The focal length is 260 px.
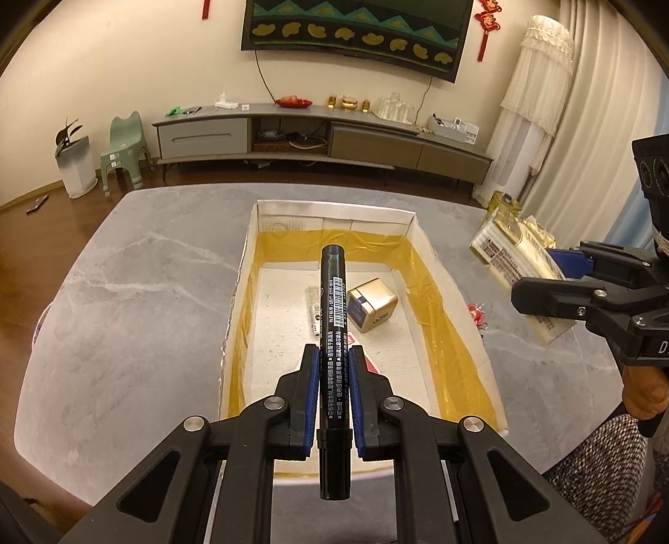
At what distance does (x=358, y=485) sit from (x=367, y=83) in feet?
6.54

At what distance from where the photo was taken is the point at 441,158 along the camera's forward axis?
1.55m

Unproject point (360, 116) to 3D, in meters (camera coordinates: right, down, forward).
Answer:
(0.166, -1.009, 1.479)

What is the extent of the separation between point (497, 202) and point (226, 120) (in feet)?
4.73

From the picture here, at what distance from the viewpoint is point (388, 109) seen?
148.4cm

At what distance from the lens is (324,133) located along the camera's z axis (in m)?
1.65

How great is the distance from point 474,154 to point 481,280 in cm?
151.6

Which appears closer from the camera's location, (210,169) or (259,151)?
(259,151)

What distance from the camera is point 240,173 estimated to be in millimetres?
1620

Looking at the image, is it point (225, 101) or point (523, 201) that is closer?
point (225, 101)

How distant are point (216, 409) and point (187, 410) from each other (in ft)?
0.12

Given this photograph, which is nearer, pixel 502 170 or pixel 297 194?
pixel 297 194

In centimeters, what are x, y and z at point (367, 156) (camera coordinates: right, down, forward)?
(20.8, -72.6, 152.6)

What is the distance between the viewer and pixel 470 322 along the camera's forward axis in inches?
9.26

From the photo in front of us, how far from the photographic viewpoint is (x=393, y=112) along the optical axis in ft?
4.92

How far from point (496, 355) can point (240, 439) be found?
1.368 feet

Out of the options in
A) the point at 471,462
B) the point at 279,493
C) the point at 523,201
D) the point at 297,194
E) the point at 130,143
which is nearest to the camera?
the point at 471,462

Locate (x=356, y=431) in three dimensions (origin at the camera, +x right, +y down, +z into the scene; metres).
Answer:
(0.007, 0.049, 0.071)

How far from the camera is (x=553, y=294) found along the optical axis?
0.09m

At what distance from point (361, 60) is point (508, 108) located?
1.09 meters

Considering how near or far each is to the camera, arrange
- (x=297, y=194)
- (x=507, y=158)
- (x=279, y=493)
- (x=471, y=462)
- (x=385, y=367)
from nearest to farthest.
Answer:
(x=471, y=462) → (x=279, y=493) → (x=385, y=367) → (x=297, y=194) → (x=507, y=158)

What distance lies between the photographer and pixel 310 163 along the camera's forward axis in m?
1.75

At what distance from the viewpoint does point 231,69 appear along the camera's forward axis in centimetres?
125.9
